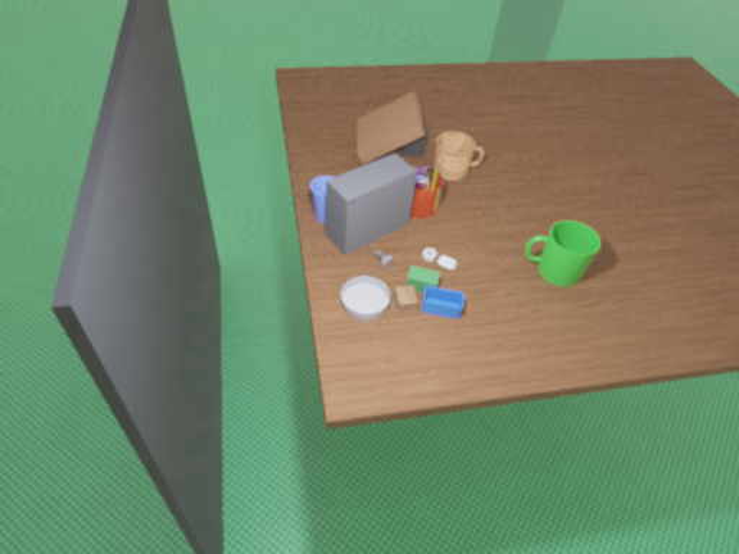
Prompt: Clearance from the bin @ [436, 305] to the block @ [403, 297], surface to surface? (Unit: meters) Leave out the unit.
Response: 0.010

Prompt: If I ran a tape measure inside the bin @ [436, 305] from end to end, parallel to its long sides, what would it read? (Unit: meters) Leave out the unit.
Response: 0.072

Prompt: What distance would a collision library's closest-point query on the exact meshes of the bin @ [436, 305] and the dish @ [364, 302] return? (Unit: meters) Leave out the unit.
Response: 0.065

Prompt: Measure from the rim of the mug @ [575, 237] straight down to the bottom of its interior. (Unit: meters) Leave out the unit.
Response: 0.097

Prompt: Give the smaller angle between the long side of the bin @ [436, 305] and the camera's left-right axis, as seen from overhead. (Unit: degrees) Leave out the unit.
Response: 11

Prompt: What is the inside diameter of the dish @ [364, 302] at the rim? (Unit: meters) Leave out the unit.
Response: 0.093

